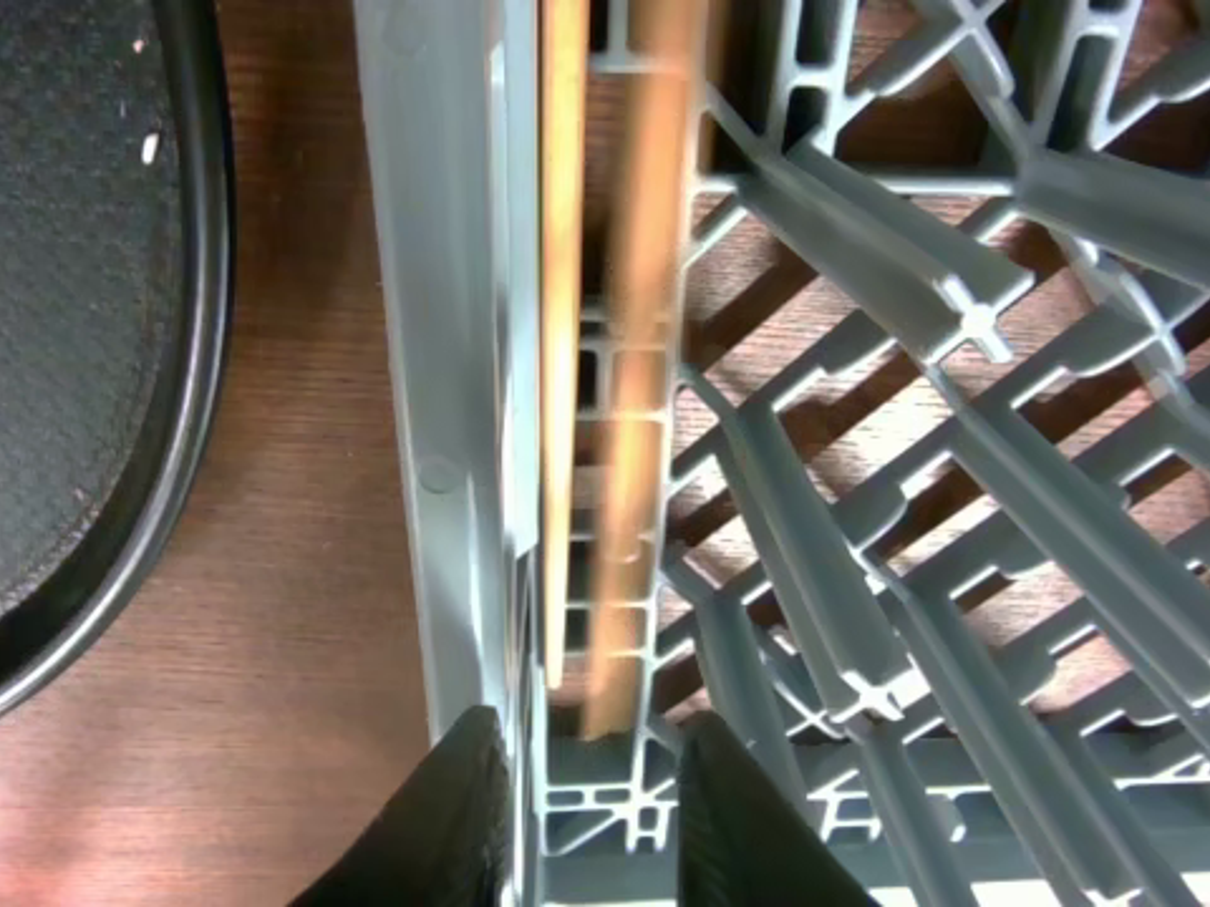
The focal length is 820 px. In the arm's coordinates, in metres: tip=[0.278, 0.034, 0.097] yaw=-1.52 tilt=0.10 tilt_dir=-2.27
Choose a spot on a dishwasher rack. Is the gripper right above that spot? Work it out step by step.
Dishwasher rack: at (449, 379)
Going straight down, the gripper lands at: (549, 427)
Error right in the image ~ -0.012 m
Error up in the image ~ 0.043 m
Image right, in the arm's axes = (cos(yaw), sin(yaw)) = (cos(-1.52), sin(-1.52)) = (0.051, -0.999)
Image up, in the arm's axes = (-sin(yaw), cos(yaw)) = (0.999, 0.051)
Move = error right * image right + error up * image up = -0.012 * (0.051, -0.999) + 0.043 * (0.999, 0.051) = (0.042, 0.014) m
New position = tip + move = (0.278, 0.034) + (0.042, 0.014) = (0.320, 0.048) m
Distance to move = sqrt(0.042**2 + 0.014**2) = 0.044 m
Lined up (within 0.02 m)? 0.044 >= 0.02, so no
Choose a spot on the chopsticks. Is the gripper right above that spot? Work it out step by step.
Chopsticks: at (623, 379)
Going straight down, the gripper lands at: (549, 427)
Error right in the image ~ 0.015 m
Error up in the image ~ 0.006 m
Image right, in the arm's axes = (cos(yaw), sin(yaw)) = (cos(-1.52), sin(-1.52)) = (0.051, -0.999)
Image up, in the arm's axes = (-sin(yaw), cos(yaw)) = (0.999, 0.051)
Move = error right * image right + error up * image up = 0.015 * (0.051, -0.999) + 0.006 * (0.999, 0.051) = (0.007, -0.015) m
New position = tip + move = (0.278, 0.034) + (0.007, -0.015) = (0.285, 0.019) m
Distance to move = sqrt(0.007**2 + (-0.015)**2) = 0.017 m
Lined up (within 0.02 m)? 0.017 < 0.02, so yes
